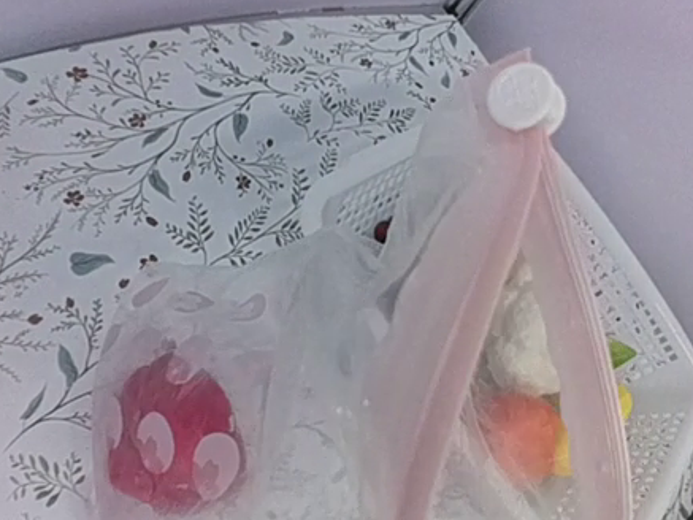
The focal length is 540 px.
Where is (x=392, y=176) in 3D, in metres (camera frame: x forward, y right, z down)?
(0.387, 0.033, -0.060)

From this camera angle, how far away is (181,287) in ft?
1.223

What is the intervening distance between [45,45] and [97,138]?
0.418ft

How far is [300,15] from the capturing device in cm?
57.0

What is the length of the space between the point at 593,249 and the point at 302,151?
279 mm

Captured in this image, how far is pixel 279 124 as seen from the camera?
47.9 cm

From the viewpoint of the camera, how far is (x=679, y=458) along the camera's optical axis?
1.200 feet

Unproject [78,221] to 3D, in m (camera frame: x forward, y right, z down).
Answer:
(0.369, -0.199, -0.029)

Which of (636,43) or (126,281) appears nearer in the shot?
(126,281)

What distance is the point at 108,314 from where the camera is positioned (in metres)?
0.350

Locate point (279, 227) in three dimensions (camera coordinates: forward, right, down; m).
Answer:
(0.433, -0.054, -0.026)

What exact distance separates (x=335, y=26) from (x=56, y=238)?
0.381 m

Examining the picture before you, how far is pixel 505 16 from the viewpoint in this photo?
679 millimetres

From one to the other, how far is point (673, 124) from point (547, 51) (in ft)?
0.642

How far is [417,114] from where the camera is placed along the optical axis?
561 millimetres

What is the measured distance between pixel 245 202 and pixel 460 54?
37.9 centimetres

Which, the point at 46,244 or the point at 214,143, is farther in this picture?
the point at 214,143

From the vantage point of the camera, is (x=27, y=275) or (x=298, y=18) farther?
(x=298, y=18)

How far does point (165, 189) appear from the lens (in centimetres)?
40.8

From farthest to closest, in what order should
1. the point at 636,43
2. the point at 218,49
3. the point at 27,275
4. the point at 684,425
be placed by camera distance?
the point at 636,43
the point at 218,49
the point at 684,425
the point at 27,275

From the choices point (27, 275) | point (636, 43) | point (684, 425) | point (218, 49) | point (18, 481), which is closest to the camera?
point (18, 481)

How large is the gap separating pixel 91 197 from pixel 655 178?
60.6 centimetres

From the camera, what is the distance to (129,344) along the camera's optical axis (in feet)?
1.119
